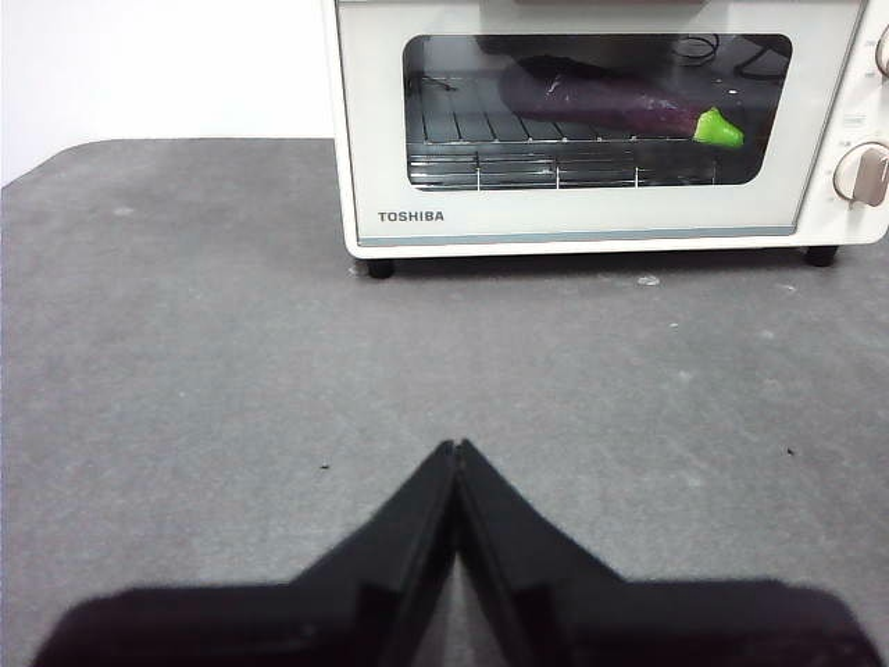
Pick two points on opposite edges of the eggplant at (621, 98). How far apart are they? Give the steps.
Real size ≈ 13.6 cm
Edge pixels: (499, 81), (720, 113)
Size in pixels = sqrt((720 - 499)^2 + (113 - 81)^2) = 223 px
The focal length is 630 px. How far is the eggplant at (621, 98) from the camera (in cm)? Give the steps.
Distance = focal length * real size / size in pixels = 630 * 13.6 / 223 = 38.4 cm
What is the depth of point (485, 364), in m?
0.354
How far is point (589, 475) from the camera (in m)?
0.285
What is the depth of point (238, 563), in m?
0.246
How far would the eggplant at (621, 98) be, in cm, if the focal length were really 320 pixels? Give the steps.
Distance = focal length * real size / size in pixels = 320 * 13.6 / 223 = 19.5 cm
